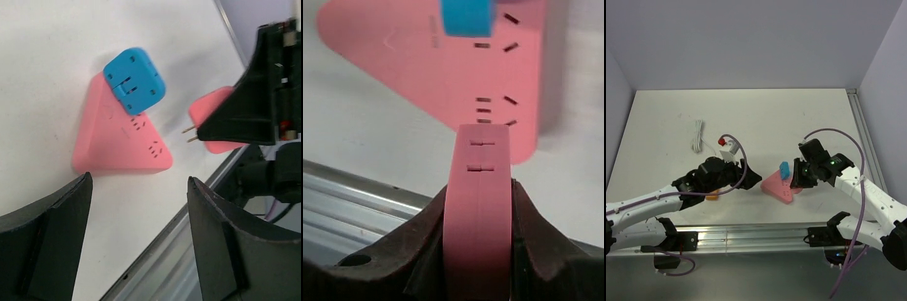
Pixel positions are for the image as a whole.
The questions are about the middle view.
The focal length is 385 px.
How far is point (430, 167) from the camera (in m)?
0.287
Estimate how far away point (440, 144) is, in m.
0.272
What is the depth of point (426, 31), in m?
0.187
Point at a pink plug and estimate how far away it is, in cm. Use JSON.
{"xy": [481, 158], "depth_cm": 10.6}
